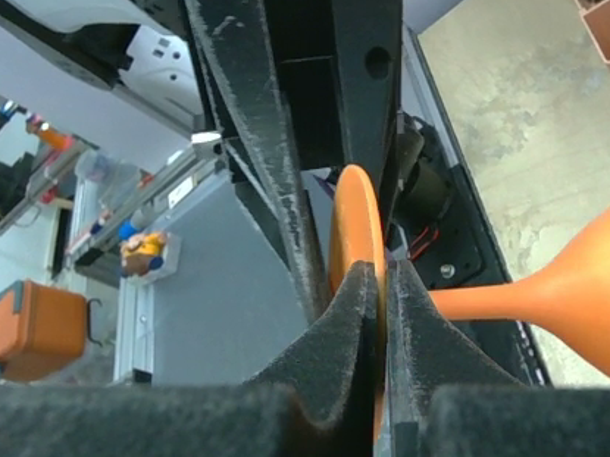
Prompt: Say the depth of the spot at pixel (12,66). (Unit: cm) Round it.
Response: Somewhere near 98 cm.

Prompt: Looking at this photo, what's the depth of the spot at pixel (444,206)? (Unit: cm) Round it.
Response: It's 63 cm away.

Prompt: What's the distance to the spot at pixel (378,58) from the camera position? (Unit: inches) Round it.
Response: Its depth is about 7 in.

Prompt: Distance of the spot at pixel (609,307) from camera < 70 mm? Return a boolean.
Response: false

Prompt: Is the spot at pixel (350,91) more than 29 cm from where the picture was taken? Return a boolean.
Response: false

